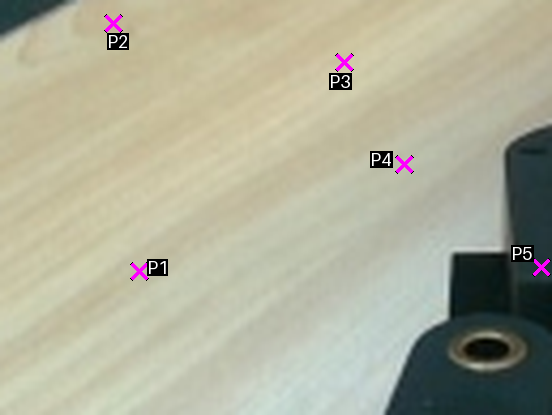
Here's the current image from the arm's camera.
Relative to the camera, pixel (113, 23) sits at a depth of 329 mm.
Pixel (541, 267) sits 85 mm from the camera.
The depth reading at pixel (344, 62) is 303 mm.
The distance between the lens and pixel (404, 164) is 273 mm.
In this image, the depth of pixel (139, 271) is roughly 264 mm.
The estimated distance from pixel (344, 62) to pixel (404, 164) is 48 mm.
